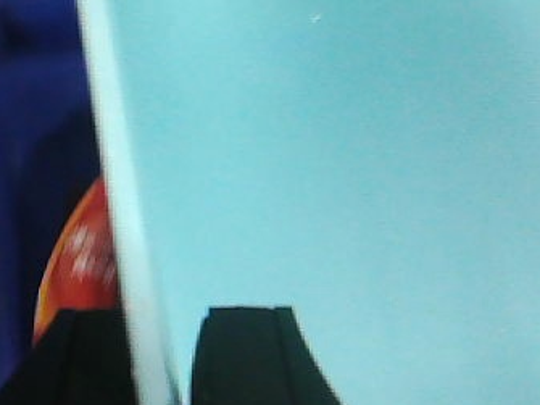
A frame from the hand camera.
### Pixel (429, 133) vs pixel (237, 347), which is nearer the lens?
pixel (237, 347)

### Estimate the distance that separates pixel (539, 375) and pixel (286, 105). Answer in cm. Digits only.
9.5

### need distance pixel (479, 99) to pixel (429, 133)
Answer in cm. Digits only.
1.9

### How far does pixel (479, 99) lie from the point of view of this shot, in cm? Digits only.
23.5

